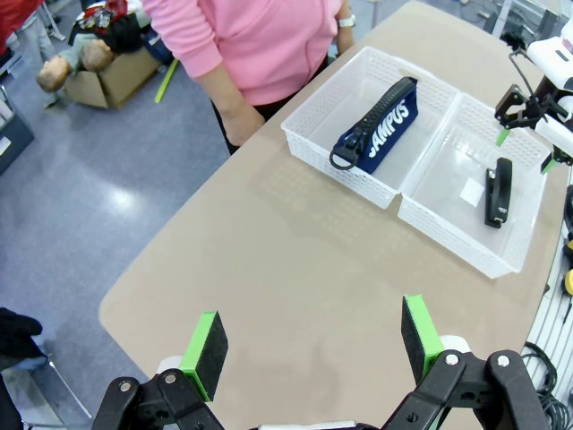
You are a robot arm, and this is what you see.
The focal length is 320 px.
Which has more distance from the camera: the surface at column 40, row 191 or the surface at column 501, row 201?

The surface at column 40, row 191 is the more distant one.

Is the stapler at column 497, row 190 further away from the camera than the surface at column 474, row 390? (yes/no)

yes

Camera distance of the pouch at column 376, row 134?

The pouch at column 376, row 134 sits about 51.5 centimeters away.

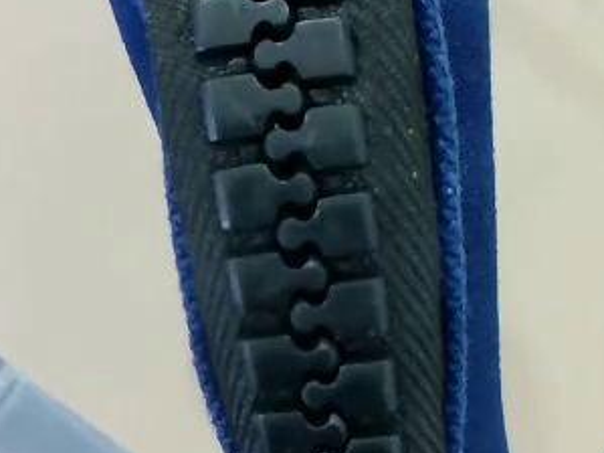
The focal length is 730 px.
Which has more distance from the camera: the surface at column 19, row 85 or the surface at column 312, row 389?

The surface at column 19, row 85 is the more distant one.

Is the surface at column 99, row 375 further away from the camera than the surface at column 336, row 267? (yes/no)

yes

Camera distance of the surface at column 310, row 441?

The surface at column 310, row 441 sits about 6.4 centimeters away.

